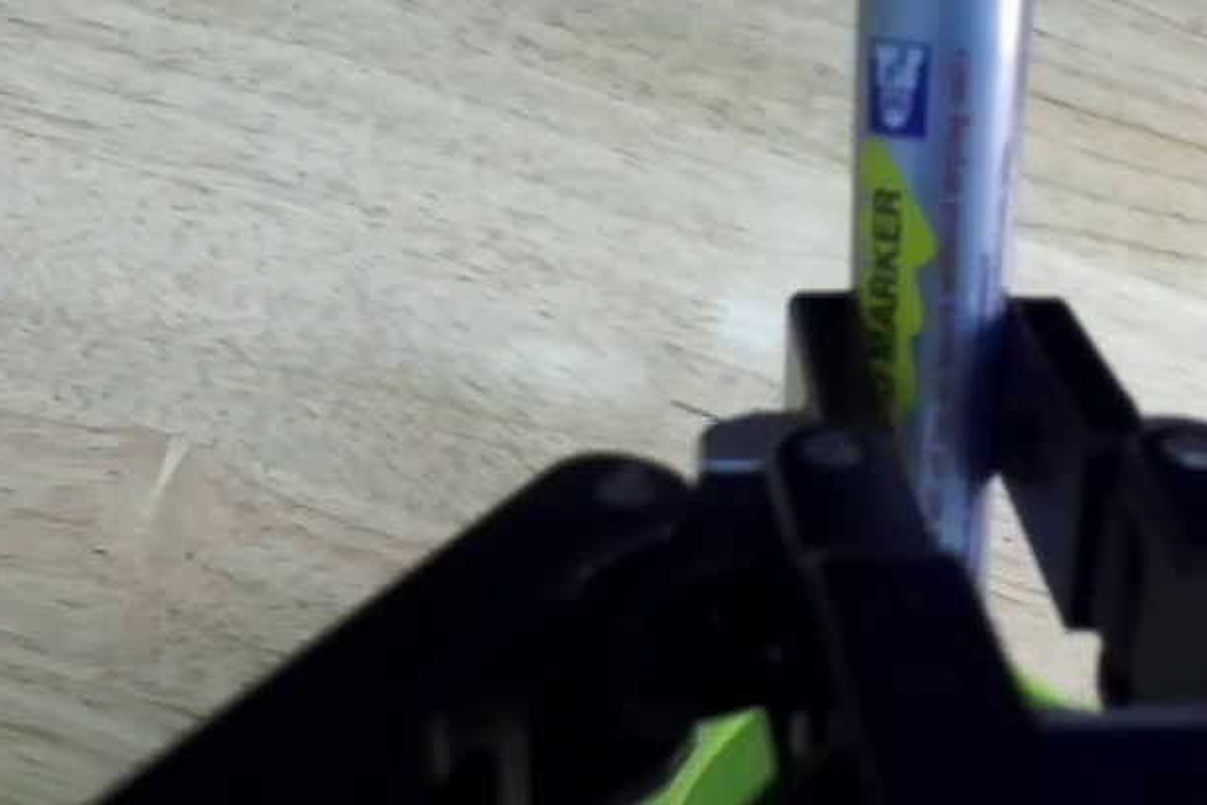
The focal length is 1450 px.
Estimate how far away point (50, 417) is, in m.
0.301
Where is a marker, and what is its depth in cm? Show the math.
Pixel: (937, 85)
Endpoints: (852, 235), (1007, 248)
Apparent span = sqrt((1007 - 852)^2 + (248 - 235)^2) = 156 px
Physical span: about 1.7 cm
Distance from the camera = focal length * physical span / apparent span = 1450 * 1.7 / 156 = 15.8 cm
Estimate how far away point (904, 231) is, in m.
0.162
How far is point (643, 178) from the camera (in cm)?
33.1
